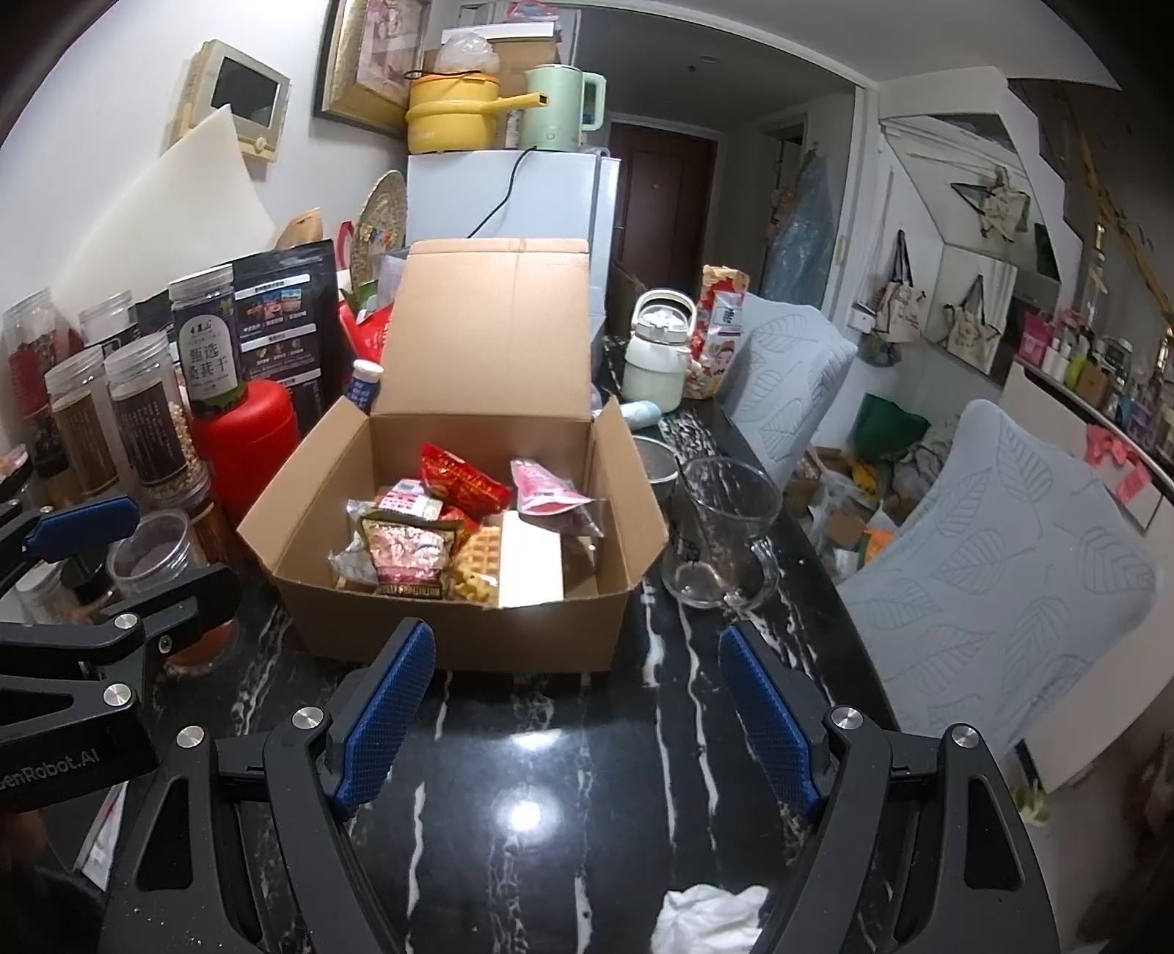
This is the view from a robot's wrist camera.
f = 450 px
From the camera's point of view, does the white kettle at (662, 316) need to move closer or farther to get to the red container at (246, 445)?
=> closer
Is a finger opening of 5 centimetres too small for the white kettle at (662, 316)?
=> yes
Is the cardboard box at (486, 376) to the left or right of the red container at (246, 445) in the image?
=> right
